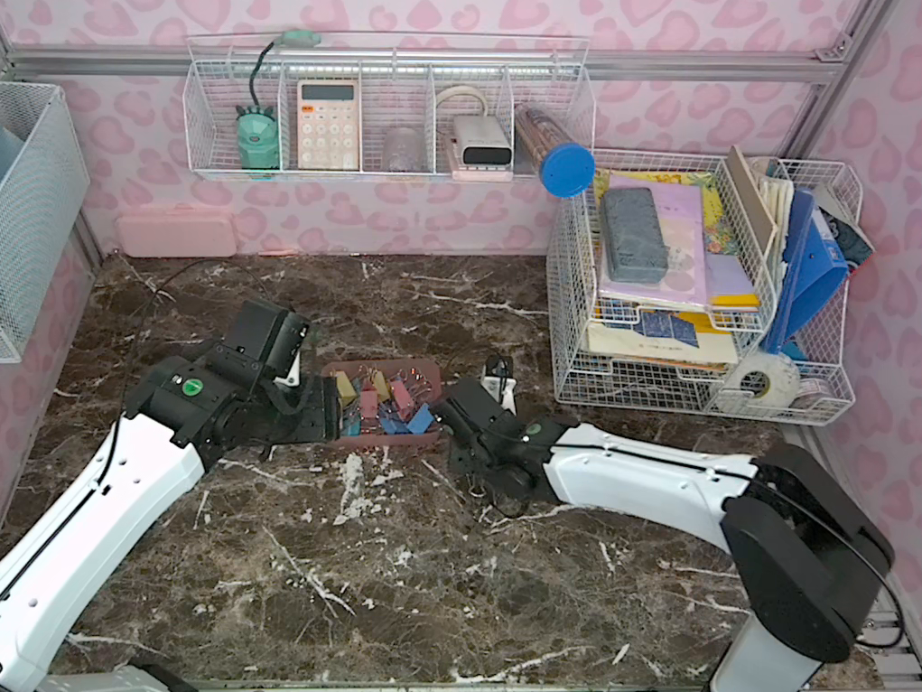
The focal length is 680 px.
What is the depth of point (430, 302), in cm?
116.1
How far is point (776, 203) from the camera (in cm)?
88.8
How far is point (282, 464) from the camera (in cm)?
97.1
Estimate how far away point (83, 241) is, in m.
1.207
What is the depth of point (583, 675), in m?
0.795
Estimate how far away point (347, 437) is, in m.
0.970
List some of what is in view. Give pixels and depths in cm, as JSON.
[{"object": "tube with blue cap", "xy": [566, 170], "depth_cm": 84.5}, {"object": "stack of coloured papers", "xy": [704, 269], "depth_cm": 90.3}, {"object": "white wire desk organizer", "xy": [692, 283], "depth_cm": 88.4}, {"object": "white tape roll", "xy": [785, 384], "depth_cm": 97.2}, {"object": "pink box lid", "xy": [140, 234], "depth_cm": 120.5}, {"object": "white calculator", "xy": [328, 110], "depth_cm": 96.6}]
